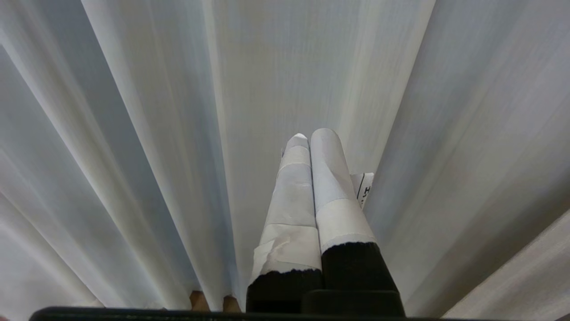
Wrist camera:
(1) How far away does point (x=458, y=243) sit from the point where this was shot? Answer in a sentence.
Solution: The range from the camera to point (x=458, y=243) is 59.1 centimeters.
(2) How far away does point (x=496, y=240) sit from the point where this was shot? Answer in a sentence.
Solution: The range from the camera to point (x=496, y=240) is 55.4 centimeters.
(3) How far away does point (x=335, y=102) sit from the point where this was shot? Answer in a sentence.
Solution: The range from the camera to point (x=335, y=102) is 40.9 centimeters.
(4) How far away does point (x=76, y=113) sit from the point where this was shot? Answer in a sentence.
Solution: The range from the camera to point (x=76, y=113) is 42.8 centimeters.
